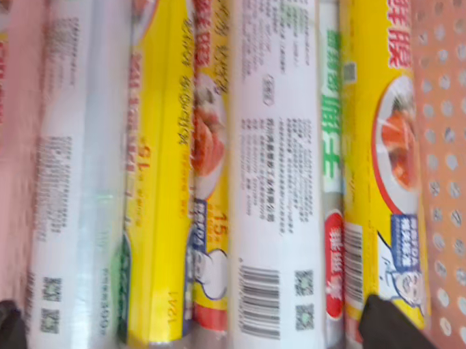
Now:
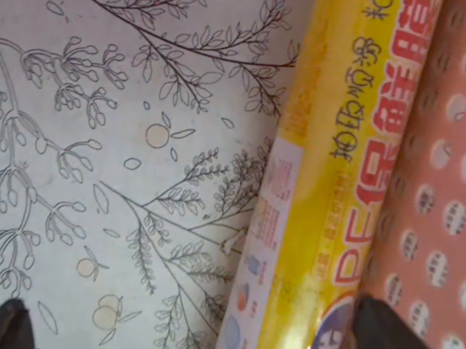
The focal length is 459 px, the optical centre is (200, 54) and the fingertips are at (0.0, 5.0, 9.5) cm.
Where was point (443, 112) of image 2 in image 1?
[26, 101]
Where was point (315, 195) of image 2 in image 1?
out of view
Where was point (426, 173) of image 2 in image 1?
[25, 139]
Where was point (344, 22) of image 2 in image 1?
out of view
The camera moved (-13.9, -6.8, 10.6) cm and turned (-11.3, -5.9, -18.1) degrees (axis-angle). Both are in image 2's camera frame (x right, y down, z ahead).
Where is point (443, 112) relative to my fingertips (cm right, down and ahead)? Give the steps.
Same point in image 1: (26, 101)
Lens distortion: small
Corrected for the turn = (26, 101) rotated by (11.3, 5.9, 18.1) degrees = (84, -36)
Parallax in x = 84 − 443 = -359 px
Pixels from centre = 84 − 200 = -116 px
Depth = (focal length × move right − pixels from centre × move ahead) ÷ parallax = (459 × (-13.9) − (-116) × 10.6) ÷ (-359) = (-6380.1 − (-1229.6)) ÷ (-359) = -5150.5 ÷ (-359) = 14.3 cm
Right of the camera = (x − centre x) × depth ÷ focal length = (443 − 200) × 14.3 ÷ 459 = 7.6 cm
Down from the camera = (y − centre y) × depth ÷ focal length = (112 − 54) × 14.3 ÷ 459 = 1.8 cm
From the fingertips = (right, down, depth) − fingertips = (7.6, 1.8, 14.3) − (0.0, 5.0, 9.5) = (7.6, -3.2, 4.8) cm
Between the fingers? no
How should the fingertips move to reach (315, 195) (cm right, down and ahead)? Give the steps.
Same point in image 1: out of view, so can't triangulate
Depth ≈ 14.4 cm
Right of the camera ≈ 3.6 cm
Down from the camera ≈ 4.1 cm
From the fingertips = (right, down, depth) − fingertips = (3.6, 4.1, 14.4) − (0.0, 5.0, 9.5) = (3.6, -0.9, 4.9) cm
Between the fingers? no
